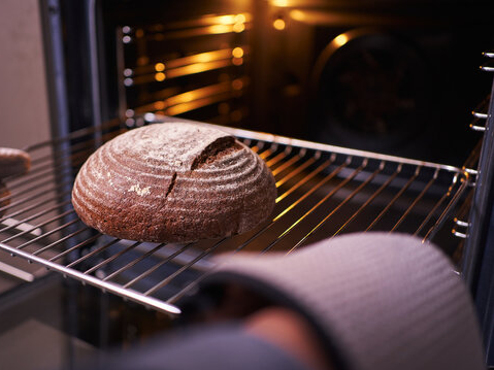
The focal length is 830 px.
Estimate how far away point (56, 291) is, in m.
1.085
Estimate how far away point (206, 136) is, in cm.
91.6
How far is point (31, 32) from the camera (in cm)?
104.2
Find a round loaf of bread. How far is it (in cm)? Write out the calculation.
Location: (173, 185)
Opposite edges: (74, 187), (274, 182)
Size in pixels = √((274 - 74)² + (187 - 182)²) = 200 px
Real size ≈ 21.0 cm
Depth = focal length · real size / size in pixels = 830 · 21.0 / 200 = 87.2 cm
